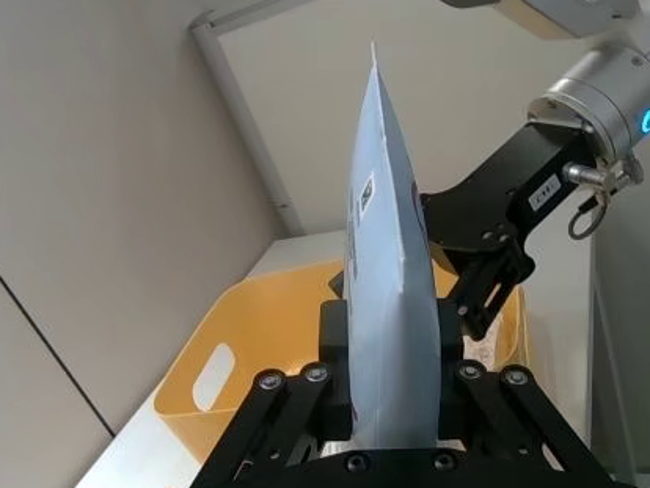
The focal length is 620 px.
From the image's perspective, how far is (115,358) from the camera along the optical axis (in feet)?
2.193

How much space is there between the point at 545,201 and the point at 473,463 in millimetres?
227

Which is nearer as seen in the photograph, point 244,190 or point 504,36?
point 504,36

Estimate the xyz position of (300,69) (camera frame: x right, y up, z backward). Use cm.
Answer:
(-3.1, 23.3, -83.1)

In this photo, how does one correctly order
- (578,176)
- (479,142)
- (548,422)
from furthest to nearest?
(479,142) → (578,176) → (548,422)

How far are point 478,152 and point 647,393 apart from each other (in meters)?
0.476

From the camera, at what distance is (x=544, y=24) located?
0.313m

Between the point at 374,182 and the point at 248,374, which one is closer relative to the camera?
the point at 374,182

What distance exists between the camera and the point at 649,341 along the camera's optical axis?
0.876m

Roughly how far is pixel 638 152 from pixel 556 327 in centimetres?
29.9

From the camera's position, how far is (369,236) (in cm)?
14.2

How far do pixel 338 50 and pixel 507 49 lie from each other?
0.214 meters

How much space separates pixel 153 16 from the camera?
78.5 centimetres

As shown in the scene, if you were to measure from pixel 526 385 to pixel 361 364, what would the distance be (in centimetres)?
4.1

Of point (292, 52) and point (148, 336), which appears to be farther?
point (292, 52)

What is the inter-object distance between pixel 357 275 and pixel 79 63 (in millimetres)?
623

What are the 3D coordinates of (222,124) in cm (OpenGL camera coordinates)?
(-14.5, 17.0, -89.1)

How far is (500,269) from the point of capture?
0.946ft

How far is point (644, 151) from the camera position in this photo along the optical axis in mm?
738

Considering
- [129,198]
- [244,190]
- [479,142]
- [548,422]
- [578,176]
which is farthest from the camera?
[244,190]

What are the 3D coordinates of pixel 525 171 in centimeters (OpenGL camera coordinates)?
(10.4, 3.7, -31.4)

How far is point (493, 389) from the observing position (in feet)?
0.474

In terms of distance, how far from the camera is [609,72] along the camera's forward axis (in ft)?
1.060
